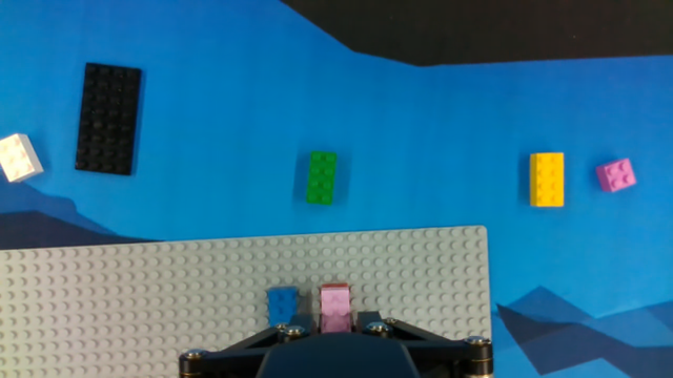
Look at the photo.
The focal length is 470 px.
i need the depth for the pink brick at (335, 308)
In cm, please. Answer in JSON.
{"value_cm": 27.7}

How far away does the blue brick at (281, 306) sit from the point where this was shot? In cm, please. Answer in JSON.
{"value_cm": 27.8}

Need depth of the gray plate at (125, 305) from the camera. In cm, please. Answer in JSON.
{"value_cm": 28.9}

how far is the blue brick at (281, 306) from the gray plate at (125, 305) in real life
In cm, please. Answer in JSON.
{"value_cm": 9.6}

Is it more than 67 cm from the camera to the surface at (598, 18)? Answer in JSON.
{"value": false}

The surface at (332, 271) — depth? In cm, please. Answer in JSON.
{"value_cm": 29.3}

